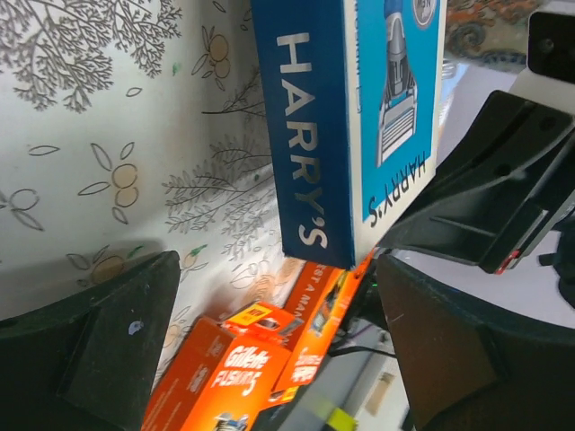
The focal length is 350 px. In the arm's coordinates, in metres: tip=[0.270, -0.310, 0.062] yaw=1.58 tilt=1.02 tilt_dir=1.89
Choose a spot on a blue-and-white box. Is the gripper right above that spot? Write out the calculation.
Blue-and-white box: pixel (350, 67)
Going straight down, the gripper lands at: (203, 228)
Offset right in the image ~ 0.012 m
Offset up in the image ~ 0.078 m
Image right, in the arm's axes = (cos(yaw), sin(yaw)) = (cos(1.58), sin(1.58)) = (-0.009, 1.000)
Image up, in the arm's axes = (-sin(yaw), cos(yaw)) = (-1.000, -0.009)
Move = offset right * image right + offset up * image up = 0.012 * (-0.009, 1.000) + 0.078 * (-1.000, -0.009) = (-0.078, 0.011) m
New position = tip + move = (0.270, -0.310) + (-0.078, 0.011) = (0.192, -0.299) m
Distance to move = sqrt((-0.078)**2 + 0.011**2) = 0.079 m
Lined up (within 0.02 m)? 0.079 >= 0.02, so no
